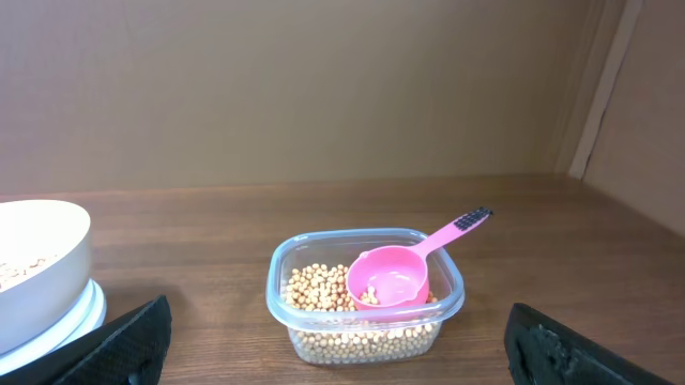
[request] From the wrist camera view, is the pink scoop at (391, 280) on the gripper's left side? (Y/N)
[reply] N
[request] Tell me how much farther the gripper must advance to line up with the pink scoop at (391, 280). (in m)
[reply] Approximately 0.196 metres
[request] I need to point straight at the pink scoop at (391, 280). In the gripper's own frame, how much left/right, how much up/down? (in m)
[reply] Right: 0.049 metres, down: 0.145 metres
